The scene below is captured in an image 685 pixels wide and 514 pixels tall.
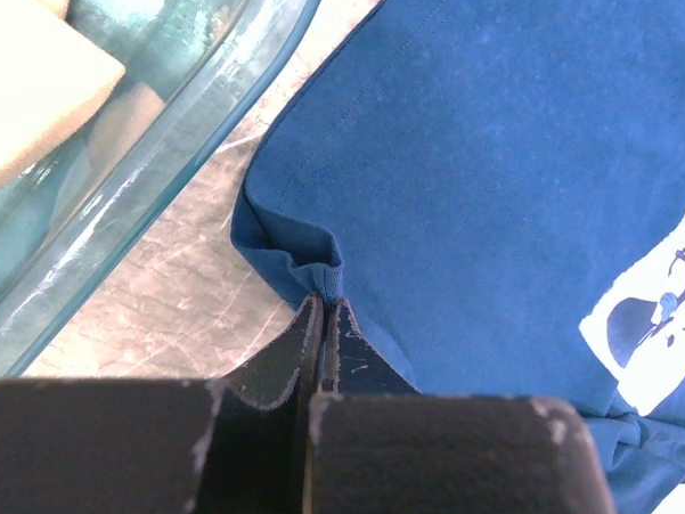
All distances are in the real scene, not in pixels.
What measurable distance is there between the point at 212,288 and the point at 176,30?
0.108 m

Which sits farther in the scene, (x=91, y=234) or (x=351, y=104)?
(x=351, y=104)

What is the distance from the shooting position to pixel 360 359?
9.1 cm

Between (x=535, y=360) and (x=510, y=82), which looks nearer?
(x=510, y=82)

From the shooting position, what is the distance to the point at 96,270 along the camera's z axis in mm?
106

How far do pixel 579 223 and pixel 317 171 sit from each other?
0.180 meters

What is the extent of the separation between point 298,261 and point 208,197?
0.048 metres

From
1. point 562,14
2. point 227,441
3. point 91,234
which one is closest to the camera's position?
point 227,441

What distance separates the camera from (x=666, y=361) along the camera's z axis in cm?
39.8

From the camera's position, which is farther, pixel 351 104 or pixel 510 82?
pixel 510 82

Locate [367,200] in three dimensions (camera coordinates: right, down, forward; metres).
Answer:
(0.012, -0.027, 0.211)

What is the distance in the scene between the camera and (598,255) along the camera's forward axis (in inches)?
11.73

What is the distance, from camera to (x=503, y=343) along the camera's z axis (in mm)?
291

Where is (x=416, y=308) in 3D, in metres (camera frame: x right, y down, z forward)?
(0.041, 0.028, 0.248)

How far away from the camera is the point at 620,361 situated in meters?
0.360

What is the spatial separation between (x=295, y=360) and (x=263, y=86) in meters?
0.064

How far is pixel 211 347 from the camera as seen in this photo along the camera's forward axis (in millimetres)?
219

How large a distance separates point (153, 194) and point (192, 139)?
0.016 metres

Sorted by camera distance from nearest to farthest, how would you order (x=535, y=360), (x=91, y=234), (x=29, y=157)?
(x=91, y=234)
(x=29, y=157)
(x=535, y=360)

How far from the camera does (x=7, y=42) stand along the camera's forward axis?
120 millimetres

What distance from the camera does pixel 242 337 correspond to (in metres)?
0.223

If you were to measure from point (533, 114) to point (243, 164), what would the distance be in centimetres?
15.2

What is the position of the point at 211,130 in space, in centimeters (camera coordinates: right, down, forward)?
(-3.1, -2.9, 10.4)
